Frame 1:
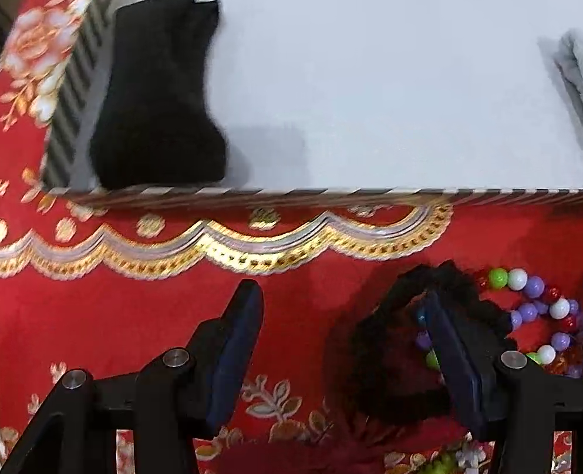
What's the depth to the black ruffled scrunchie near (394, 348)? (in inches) The camera is 5.0 inches from the black ruffled scrunchie near (394, 348).
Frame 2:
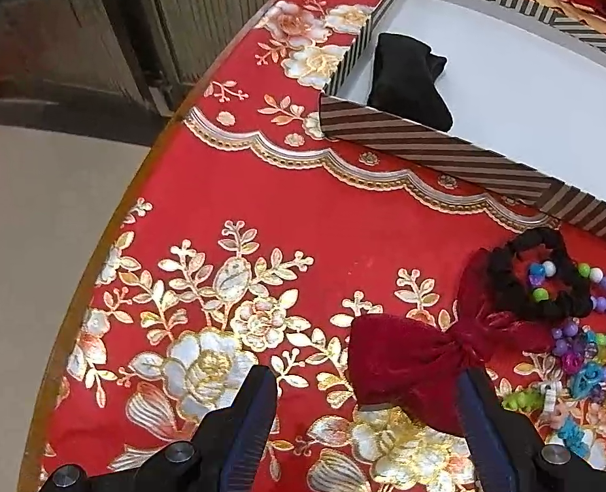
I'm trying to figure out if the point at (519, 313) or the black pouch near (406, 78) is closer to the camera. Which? The point at (519, 313) sits closer.
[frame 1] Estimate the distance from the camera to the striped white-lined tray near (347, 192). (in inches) It's 4.4 inches away.
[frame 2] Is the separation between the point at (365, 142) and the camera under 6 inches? No.
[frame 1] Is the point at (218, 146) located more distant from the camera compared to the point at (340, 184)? No.
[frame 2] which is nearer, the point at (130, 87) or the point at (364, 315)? Looks like the point at (364, 315).
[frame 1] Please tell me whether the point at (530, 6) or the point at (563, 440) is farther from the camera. It's the point at (530, 6).
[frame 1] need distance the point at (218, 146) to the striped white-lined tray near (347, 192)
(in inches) It's about 1.9 inches.
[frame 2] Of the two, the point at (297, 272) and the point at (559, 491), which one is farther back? It would be the point at (297, 272).
